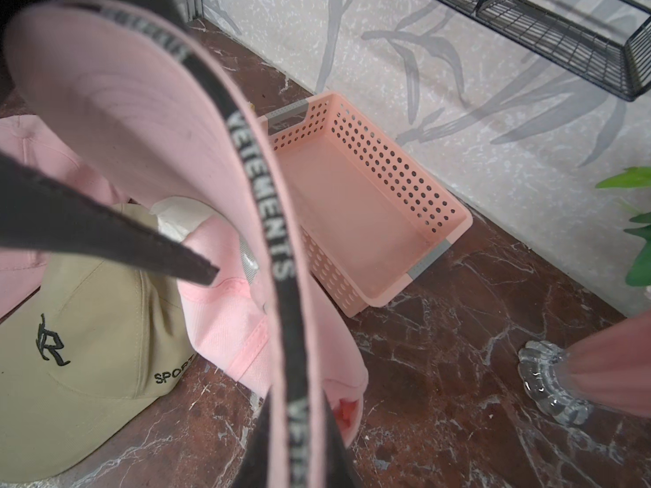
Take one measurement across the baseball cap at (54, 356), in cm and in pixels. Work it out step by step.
Actual size ≈ 17.8 cm
Edges: (7, 318), (131, 419)
Size in pixels = √((131 − 7)² + (419 − 318)²) = 160 px
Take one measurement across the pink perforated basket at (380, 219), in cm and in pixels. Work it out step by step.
Actual size ≈ 29.4 cm
Edges: (270, 113), (418, 275)
Size in pixels = √((418 − 270)² + (275 − 113)²) = 219 px
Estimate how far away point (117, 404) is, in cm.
30.0
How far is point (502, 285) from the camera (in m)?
0.456
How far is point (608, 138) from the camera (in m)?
0.396
